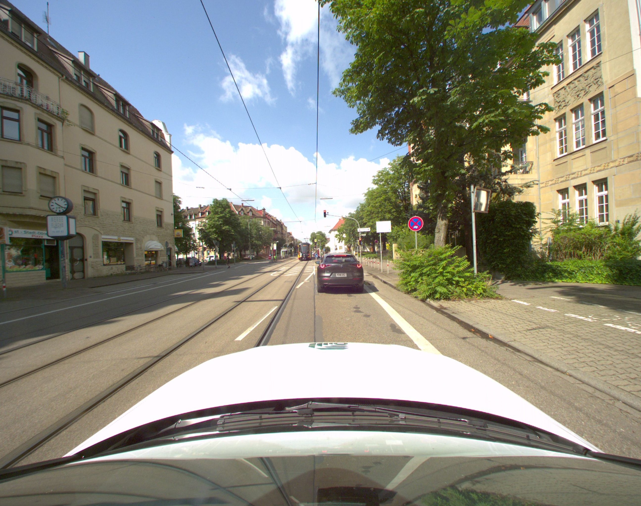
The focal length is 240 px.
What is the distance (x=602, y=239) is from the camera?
10975mm

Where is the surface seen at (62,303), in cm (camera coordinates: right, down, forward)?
(-1122, 219, 1028)

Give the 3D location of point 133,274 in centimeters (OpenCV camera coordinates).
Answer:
(-1884, 218, 2358)

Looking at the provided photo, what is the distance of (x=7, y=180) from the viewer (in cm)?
1405

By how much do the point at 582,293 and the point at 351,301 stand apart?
636cm

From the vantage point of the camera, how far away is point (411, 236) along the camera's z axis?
20288 mm

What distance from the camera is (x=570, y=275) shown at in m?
8.88

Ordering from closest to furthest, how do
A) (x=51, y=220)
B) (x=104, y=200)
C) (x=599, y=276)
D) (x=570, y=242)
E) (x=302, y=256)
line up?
(x=599, y=276)
(x=570, y=242)
(x=51, y=220)
(x=104, y=200)
(x=302, y=256)

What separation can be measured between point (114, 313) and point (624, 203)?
20.2 m

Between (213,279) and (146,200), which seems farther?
(146,200)

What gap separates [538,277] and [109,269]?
29759mm

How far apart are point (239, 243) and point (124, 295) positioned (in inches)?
1641

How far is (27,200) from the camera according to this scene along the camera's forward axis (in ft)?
47.4

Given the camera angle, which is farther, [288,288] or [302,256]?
[302,256]

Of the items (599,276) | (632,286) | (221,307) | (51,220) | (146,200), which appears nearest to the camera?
(221,307)

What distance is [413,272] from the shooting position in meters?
8.43

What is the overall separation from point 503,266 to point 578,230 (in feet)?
19.7

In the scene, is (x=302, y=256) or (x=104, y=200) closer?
(x=104, y=200)

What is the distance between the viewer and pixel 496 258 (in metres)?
9.96

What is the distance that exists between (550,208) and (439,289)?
12483 mm

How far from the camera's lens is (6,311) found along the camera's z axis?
888 cm

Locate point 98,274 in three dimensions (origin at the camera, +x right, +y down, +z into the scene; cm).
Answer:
(-1892, 188, 2002)

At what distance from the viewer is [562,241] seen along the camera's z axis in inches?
452
